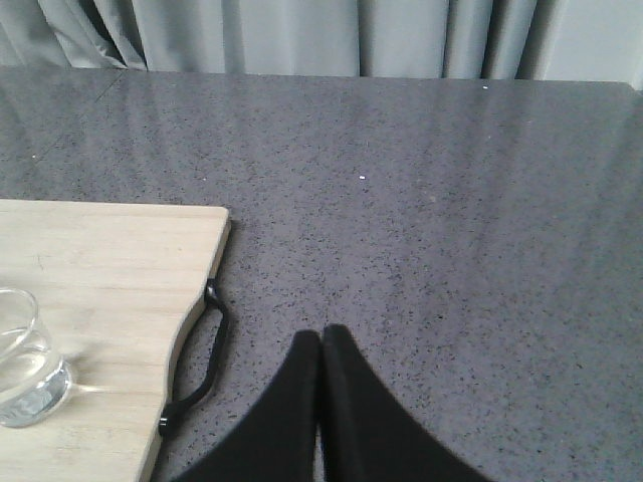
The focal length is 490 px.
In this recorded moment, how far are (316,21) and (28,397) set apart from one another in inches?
20.74

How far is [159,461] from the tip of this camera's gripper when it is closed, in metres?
0.199

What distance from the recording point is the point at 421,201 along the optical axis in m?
0.451

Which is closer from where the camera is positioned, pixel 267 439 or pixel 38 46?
pixel 267 439

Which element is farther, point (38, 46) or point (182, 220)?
point (38, 46)

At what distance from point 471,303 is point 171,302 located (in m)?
0.210

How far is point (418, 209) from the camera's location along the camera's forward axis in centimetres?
44.1

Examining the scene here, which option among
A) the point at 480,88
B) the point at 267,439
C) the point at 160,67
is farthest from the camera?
the point at 160,67

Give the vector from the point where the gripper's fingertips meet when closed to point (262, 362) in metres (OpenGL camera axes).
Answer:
(-0.041, -0.053, -0.199)

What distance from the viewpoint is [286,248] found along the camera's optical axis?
401mm

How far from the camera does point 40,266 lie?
359 millimetres

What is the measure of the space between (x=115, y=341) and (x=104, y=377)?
0.025 meters

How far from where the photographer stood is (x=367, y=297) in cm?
35.9

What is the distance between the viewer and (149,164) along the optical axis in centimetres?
49.9

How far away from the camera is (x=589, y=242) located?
0.406 metres

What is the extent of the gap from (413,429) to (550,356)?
0.283 metres

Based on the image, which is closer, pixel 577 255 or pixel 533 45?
pixel 577 255

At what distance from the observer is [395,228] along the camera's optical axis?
42.0 cm

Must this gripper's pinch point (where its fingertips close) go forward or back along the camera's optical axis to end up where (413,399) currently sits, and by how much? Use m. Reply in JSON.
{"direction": "forward", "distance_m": 0.179}

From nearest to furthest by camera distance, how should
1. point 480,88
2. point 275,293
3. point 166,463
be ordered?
point 166,463 < point 275,293 < point 480,88

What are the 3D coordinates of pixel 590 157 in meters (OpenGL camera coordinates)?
(0.272, 0.075, -0.509)

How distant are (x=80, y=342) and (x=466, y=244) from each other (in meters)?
0.290

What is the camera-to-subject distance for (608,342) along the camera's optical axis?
1.078 ft

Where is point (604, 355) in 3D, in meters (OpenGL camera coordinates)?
(0.180, -0.081, -0.320)

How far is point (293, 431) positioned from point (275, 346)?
25.7cm

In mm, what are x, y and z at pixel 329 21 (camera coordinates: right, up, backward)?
(5, 265, -628)

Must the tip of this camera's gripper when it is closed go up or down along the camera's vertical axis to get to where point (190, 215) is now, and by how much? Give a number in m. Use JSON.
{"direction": "up", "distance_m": 0.044}
